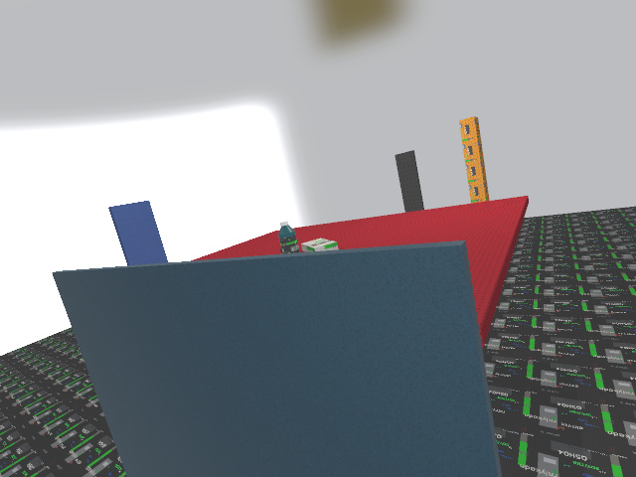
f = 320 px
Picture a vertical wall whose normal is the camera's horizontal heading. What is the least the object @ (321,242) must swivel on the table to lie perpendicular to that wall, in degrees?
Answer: Approx. 18 degrees.
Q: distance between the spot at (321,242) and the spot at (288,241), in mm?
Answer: Approx. 116 millimeters.
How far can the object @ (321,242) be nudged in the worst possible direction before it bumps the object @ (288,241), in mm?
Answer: Approx. 25 millimeters.
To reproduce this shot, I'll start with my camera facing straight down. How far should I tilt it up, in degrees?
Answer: Approx. 81 degrees.
